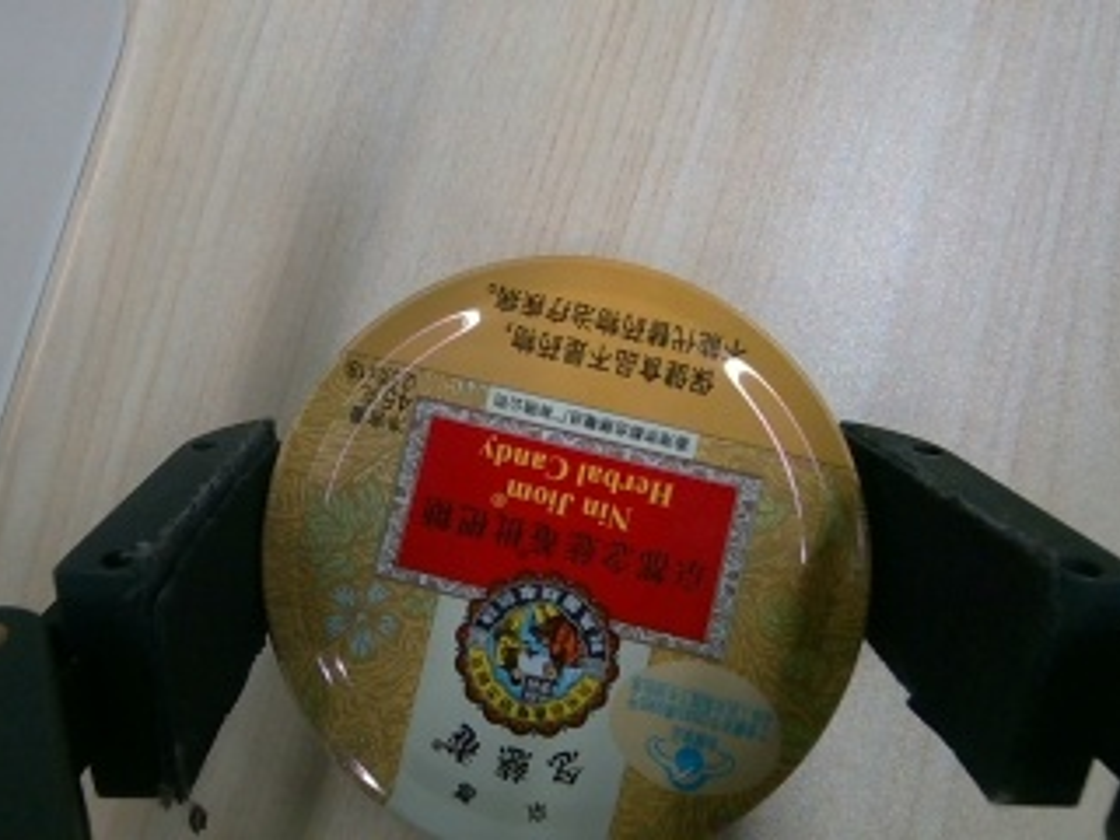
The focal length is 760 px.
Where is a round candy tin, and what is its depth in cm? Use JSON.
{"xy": [565, 551], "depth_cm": 8.0}
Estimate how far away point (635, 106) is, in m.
0.116
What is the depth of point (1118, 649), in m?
0.065
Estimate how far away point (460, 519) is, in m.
0.081
